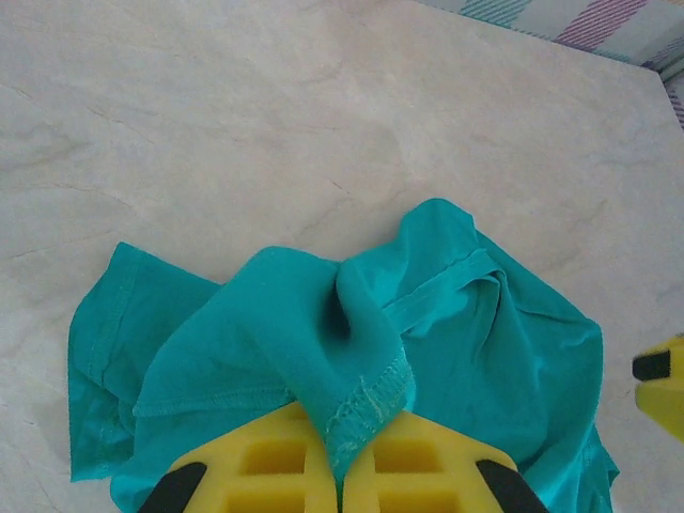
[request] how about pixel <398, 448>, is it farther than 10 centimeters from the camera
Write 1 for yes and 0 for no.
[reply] 0
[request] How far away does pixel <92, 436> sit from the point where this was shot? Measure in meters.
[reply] Approximately 0.230 meters.
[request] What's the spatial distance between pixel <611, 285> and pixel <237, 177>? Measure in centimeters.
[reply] Approximately 40.5 centimeters.
